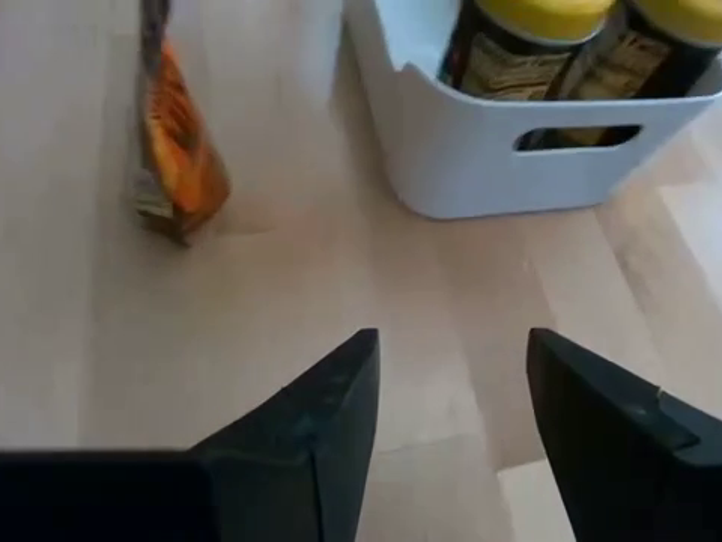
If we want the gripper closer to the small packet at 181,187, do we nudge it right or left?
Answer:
left
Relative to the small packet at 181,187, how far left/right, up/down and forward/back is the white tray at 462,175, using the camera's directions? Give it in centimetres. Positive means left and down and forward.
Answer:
(-10.5, -0.9, 2.2)
